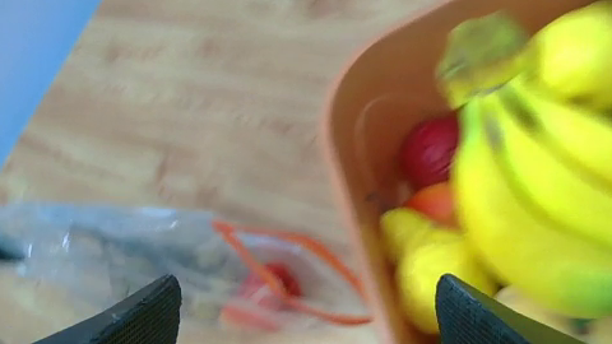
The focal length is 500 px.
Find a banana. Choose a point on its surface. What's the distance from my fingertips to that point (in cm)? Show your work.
Where the fingertips would meet: at (309, 282), depth ≈ 14.9 cm
Banana: at (569, 274), depth ≈ 22.4 cm
Forward = object depth - fingertip depth = 22.4 - 14.9 = 7.5 cm
Right of the fingertips ≈ 11.8 cm
Down from the fingertips ≈ 0.7 cm
Straight-line distance = √(forward² + right² + down²) = √(7.5² + 11.8² + 0.7²) = 14.0 cm
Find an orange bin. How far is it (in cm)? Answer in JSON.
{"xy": [385, 92], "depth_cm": 37.2}
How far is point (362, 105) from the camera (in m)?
0.364
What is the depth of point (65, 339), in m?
0.092
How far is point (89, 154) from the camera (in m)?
0.679
